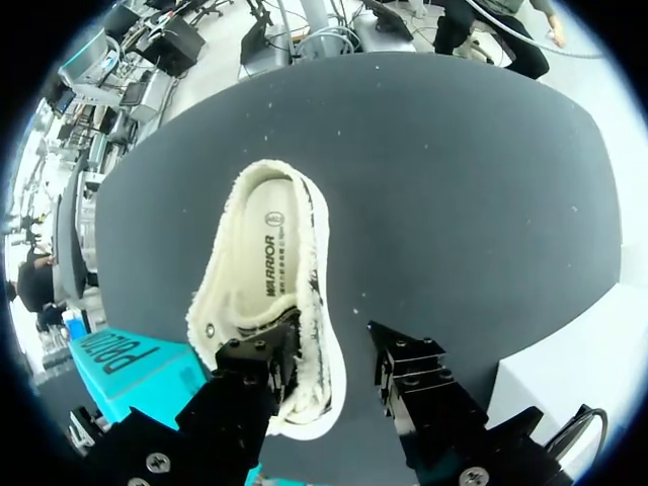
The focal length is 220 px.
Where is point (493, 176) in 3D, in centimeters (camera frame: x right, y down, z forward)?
(16.1, -7.2, 15.6)

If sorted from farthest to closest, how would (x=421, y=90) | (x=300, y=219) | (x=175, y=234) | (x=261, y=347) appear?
(x=175, y=234) → (x=421, y=90) → (x=300, y=219) → (x=261, y=347)

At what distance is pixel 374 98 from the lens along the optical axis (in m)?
0.171

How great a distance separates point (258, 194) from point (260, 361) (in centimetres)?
12.8

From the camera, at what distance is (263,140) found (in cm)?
19.2

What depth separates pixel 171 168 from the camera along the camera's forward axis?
0.217m

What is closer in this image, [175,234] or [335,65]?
[335,65]

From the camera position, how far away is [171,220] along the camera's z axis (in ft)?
0.716

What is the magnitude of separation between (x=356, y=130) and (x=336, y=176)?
51 mm

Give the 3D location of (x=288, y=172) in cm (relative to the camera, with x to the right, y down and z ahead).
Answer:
(-2.9, -5.4, 14.1)

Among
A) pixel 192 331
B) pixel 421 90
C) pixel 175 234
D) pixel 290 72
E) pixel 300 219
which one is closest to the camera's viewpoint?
pixel 192 331

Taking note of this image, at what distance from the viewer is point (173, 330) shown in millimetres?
230

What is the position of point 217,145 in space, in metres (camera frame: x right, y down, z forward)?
(-0.131, -0.121, 0.202)

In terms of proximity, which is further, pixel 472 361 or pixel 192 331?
pixel 472 361

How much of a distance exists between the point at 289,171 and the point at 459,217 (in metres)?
0.149

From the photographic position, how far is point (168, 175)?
21.8cm

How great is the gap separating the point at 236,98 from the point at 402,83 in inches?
7.64

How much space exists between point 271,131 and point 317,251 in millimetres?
146

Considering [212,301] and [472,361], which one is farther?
[472,361]

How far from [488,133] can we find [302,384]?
0.898 feet

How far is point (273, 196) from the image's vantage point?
0.528 feet

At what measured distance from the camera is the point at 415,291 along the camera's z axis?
0.177 metres

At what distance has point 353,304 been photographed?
186mm
